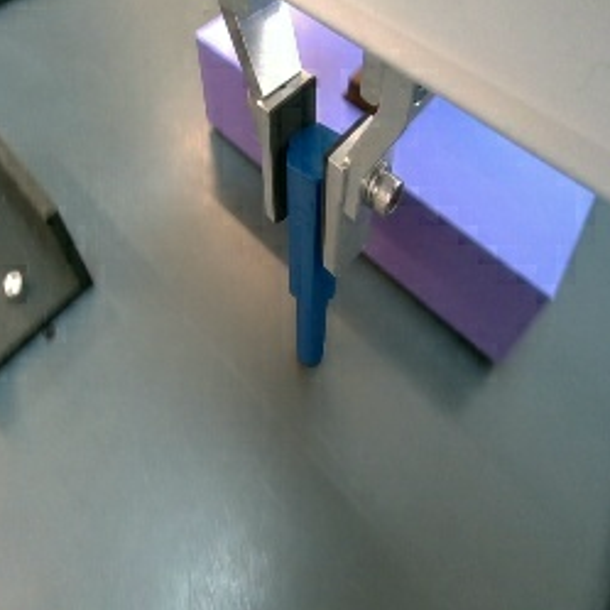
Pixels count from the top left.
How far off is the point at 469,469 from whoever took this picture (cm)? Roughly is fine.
It's roughly 19 centimetres from the lens.

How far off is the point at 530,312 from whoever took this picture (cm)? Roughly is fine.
It's roughly 18 centimetres from the lens.

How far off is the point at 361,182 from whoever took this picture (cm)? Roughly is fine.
It's roughly 11 centimetres from the lens.

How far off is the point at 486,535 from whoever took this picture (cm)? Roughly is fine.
It's roughly 18 centimetres from the lens.

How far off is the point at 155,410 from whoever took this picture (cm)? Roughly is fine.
It's roughly 19 centimetres from the lens.

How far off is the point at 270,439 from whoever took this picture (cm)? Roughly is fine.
It's roughly 19 centimetres from the lens.

